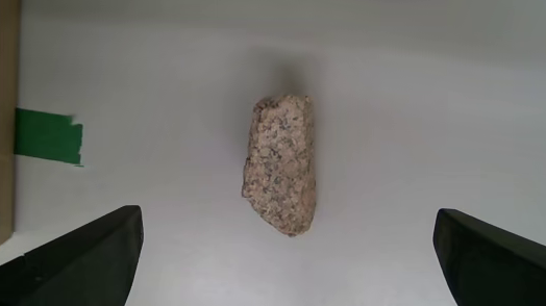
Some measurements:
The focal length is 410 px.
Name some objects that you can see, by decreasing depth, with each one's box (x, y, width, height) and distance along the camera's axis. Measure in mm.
1. green tape: [15, 109, 68, 55]; 223 mm
2. speckled granite stone: [242, 96, 74, 140]; 175 mm

